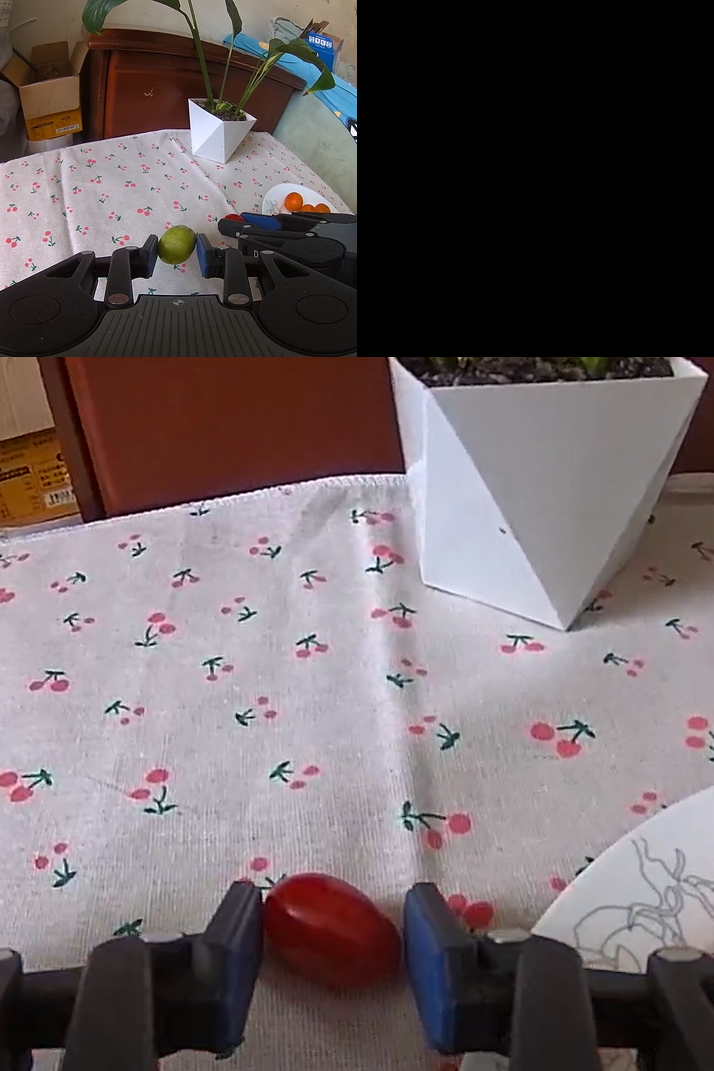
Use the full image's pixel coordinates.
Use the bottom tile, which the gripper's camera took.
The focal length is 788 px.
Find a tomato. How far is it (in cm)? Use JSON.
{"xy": [332, 942], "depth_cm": 15.0}
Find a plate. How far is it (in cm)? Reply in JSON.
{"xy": [688, 842], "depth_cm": 15.9}
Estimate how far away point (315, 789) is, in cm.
20.0
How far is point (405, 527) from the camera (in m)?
0.299
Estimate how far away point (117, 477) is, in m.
0.310
